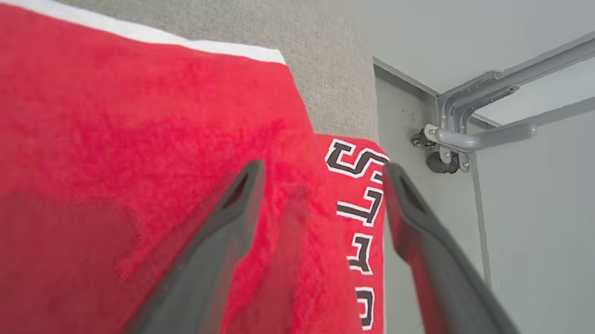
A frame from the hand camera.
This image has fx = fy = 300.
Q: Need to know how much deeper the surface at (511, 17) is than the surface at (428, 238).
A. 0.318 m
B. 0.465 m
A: B. 0.465 m
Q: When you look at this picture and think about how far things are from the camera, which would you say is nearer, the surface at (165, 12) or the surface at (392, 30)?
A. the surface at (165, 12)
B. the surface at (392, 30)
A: A. the surface at (165, 12)
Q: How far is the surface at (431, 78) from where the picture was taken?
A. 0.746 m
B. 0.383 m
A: A. 0.746 m
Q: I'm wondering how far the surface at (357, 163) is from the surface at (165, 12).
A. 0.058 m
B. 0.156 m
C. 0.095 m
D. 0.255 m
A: B. 0.156 m
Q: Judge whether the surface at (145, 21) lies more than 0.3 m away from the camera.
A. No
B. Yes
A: A. No
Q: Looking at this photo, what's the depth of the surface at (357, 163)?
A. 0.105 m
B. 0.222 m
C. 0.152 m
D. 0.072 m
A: B. 0.222 m
